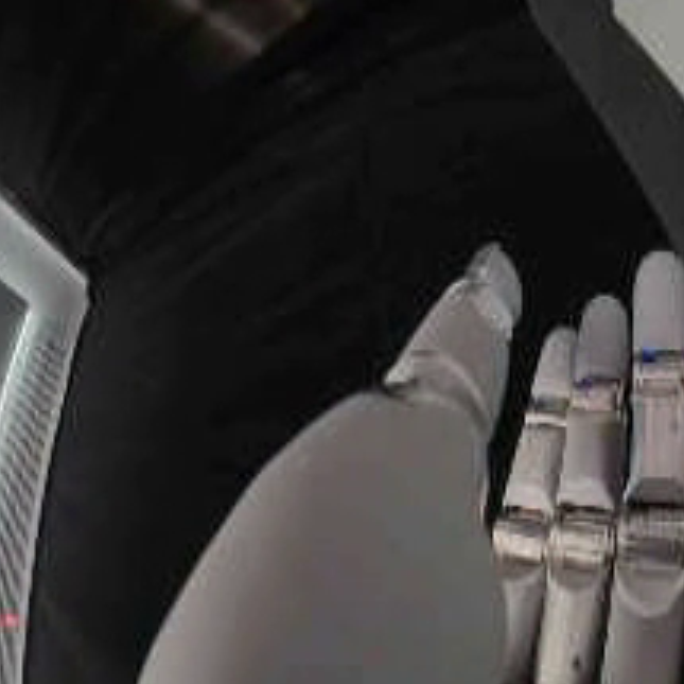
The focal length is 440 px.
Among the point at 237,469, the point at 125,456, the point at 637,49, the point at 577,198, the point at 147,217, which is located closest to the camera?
the point at 637,49

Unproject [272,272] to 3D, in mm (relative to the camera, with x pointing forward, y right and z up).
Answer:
(1052, -169, 135)

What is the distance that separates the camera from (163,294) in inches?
53.92

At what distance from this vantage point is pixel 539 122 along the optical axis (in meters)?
0.767

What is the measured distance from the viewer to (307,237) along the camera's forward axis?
3.370 ft

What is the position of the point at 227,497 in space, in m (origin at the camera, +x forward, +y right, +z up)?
(0.854, -0.239, -0.243)

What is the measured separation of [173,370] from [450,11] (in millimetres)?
1057

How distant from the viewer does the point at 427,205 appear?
844 mm

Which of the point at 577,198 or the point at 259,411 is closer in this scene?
the point at 577,198

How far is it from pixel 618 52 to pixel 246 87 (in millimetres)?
1192

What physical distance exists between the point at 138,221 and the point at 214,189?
47.3cm

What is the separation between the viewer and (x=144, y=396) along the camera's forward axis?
47.88 inches

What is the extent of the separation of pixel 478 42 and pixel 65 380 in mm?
1800

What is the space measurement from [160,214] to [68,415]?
27.97 inches

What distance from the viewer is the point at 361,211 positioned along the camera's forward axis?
3.120 feet

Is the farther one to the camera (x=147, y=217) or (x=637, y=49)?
(x=147, y=217)

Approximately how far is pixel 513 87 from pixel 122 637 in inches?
53.79

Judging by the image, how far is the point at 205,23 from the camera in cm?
118.0

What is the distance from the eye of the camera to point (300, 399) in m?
0.837

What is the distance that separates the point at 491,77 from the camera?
2.947 ft

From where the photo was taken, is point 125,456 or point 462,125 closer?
point 462,125

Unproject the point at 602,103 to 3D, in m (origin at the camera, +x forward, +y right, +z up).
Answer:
(0.437, 0.295, 0.246)

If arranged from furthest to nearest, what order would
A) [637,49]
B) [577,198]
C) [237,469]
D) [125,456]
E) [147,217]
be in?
[147,217]
[125,456]
[237,469]
[577,198]
[637,49]
